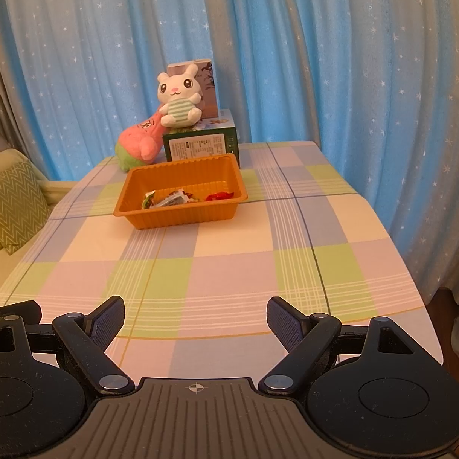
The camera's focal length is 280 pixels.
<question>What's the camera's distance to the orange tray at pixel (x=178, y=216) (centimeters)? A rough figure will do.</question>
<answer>Somewhere near 57 centimeters.</answer>
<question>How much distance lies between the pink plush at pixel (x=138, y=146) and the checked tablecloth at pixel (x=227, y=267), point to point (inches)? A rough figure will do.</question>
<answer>They're about 20 inches apart.</answer>
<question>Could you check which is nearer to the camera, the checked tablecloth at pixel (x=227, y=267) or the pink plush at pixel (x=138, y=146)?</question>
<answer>the checked tablecloth</answer>
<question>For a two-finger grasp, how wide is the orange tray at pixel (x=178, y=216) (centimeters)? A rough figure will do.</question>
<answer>It's about 27 centimeters across.</answer>
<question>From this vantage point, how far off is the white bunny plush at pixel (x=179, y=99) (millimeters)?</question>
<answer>Estimated at 714 millimeters.</answer>
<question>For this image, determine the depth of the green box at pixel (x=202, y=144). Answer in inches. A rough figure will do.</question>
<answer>The green box at pixel (x=202, y=144) sits about 29 inches away.</answer>
